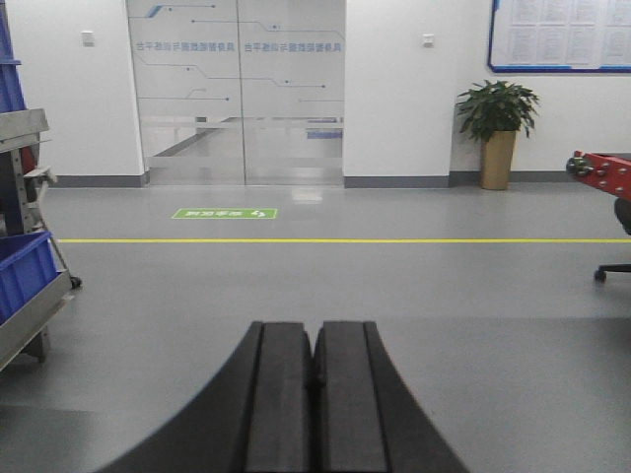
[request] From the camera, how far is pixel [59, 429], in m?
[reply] 1.41 m
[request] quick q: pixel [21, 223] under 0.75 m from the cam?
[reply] No
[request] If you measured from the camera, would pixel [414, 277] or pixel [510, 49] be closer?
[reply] Pixel [414, 277]
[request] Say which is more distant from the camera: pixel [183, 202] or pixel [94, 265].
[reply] Pixel [183, 202]
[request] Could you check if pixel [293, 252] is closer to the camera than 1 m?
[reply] No
